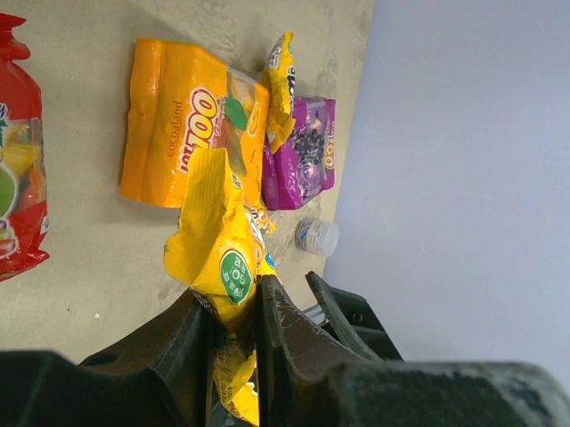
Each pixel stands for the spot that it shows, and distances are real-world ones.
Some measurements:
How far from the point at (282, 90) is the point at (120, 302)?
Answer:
27.3 cm
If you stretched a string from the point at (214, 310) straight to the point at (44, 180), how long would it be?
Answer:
17.5 cm
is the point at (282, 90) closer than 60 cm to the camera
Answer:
Yes
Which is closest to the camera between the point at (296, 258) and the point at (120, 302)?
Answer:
The point at (120, 302)
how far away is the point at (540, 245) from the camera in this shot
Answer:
65.1 cm
